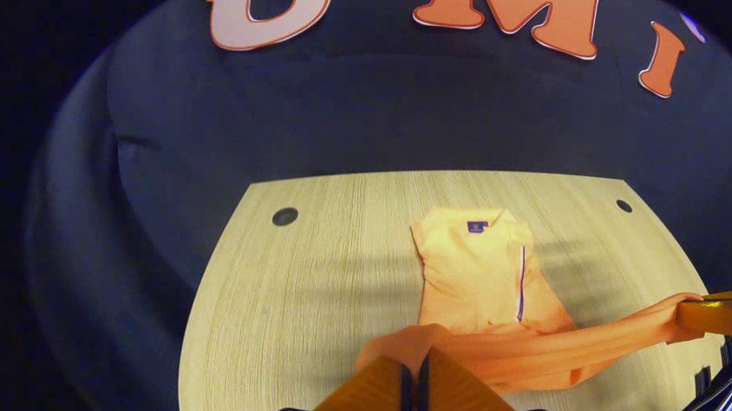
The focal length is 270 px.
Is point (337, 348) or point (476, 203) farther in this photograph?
point (476, 203)

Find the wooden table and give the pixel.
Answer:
(285, 299)

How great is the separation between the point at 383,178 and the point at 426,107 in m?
0.23

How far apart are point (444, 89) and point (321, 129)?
26.3 centimetres

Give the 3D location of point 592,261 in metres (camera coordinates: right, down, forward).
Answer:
(0.427, 0.105, 0.347)

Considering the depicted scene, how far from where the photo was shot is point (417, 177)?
0.62 metres

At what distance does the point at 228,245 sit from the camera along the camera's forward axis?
512 millimetres

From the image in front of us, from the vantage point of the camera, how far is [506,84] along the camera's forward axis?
1.360 ft

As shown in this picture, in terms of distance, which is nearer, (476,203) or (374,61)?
(374,61)

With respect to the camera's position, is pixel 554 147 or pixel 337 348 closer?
pixel 337 348

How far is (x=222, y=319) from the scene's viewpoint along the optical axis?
1.173 ft

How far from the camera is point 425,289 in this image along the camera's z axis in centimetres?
35.9

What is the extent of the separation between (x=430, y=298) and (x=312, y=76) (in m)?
0.49

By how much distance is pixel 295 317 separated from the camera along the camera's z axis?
13.84 inches

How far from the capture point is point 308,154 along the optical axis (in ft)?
1.92

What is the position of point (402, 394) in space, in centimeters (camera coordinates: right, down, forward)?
(1.1, 8.9, 8.2)

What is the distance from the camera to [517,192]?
538 mm

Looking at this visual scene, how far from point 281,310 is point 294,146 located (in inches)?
15.38
